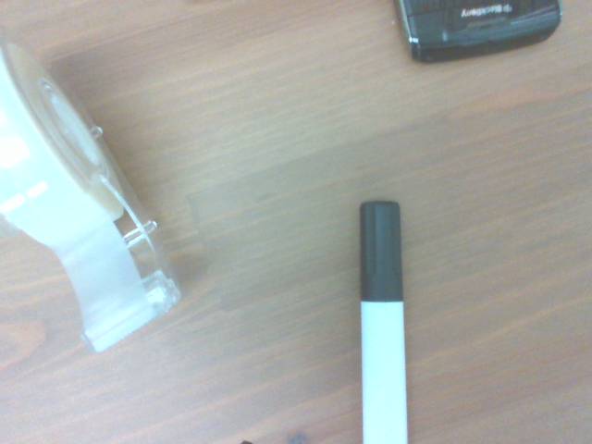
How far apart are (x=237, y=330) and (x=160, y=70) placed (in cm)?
10.1

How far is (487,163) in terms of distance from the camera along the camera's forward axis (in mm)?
211

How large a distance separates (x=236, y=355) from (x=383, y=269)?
62 millimetres

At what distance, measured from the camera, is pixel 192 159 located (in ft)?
0.683

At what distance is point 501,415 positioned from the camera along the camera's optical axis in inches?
8.07

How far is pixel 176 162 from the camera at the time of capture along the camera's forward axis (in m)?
0.208

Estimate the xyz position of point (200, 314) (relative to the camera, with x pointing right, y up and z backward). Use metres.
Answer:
(-0.035, -0.036, -0.204)

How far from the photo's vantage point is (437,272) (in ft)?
0.680

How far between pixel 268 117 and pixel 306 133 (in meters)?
0.016

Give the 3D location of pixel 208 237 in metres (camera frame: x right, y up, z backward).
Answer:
(-0.033, -0.008, -0.206)

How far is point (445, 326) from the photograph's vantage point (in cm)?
20.6

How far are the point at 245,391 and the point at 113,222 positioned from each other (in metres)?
0.080

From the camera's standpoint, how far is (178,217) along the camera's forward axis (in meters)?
0.206

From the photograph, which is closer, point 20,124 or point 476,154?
point 20,124

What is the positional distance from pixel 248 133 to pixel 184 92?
1.12 inches

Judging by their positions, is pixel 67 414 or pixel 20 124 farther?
pixel 67 414

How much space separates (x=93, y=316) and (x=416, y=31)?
0.480 feet

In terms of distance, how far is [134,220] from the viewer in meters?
0.179

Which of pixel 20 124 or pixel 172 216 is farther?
pixel 172 216

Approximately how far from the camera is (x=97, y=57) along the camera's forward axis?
0.210 meters

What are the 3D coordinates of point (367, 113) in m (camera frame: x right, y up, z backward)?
(0.027, 0.039, -0.212)
